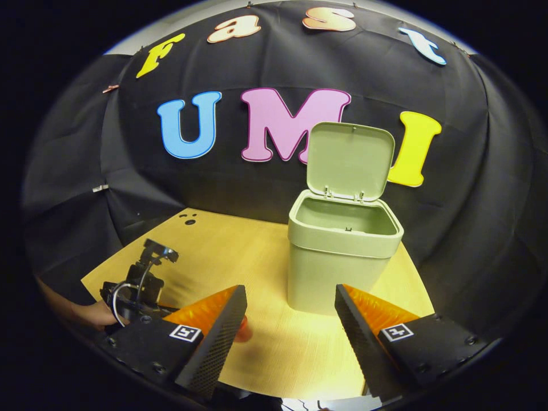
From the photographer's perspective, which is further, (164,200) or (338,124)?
(164,200)

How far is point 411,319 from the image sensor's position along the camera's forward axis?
0.213ft

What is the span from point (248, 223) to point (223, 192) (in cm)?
19.4

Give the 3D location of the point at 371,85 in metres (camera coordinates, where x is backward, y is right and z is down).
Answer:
(-0.381, 0.282, -0.424)

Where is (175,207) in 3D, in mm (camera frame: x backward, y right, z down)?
(-916, -550, 8)

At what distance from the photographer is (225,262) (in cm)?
55.7

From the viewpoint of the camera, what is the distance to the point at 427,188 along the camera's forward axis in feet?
1.63

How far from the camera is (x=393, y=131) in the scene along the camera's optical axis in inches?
17.31

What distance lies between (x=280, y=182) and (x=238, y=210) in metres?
0.27

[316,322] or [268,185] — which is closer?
[316,322]

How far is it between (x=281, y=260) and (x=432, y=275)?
0.72 metres

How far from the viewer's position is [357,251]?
250mm

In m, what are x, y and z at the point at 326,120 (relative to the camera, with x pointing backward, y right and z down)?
(-0.490, 0.153, -0.299)

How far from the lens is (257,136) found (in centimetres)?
58.1

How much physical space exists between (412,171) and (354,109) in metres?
0.31

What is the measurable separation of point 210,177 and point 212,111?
1.038 ft

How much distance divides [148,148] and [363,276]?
3.303ft

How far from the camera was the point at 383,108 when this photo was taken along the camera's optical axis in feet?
1.35

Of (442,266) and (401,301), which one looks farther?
(442,266)

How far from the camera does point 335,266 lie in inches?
10.84

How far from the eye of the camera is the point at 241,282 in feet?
1.55

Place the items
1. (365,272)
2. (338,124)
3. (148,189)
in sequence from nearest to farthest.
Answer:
(365,272) → (338,124) → (148,189)

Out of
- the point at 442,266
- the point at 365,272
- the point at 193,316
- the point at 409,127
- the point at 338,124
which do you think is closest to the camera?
the point at 193,316
